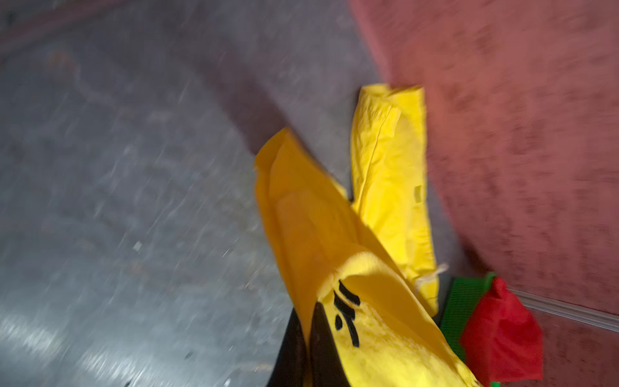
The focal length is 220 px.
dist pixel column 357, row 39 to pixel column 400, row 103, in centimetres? Roughly 15.0 centimetres
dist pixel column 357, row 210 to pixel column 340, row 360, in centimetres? Roughly 34.2 centimetres
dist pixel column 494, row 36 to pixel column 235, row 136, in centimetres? Roughly 44.0 centimetres
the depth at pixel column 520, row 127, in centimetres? Roughly 42.2 centimetres
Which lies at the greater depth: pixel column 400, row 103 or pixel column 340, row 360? Pixel column 400, row 103
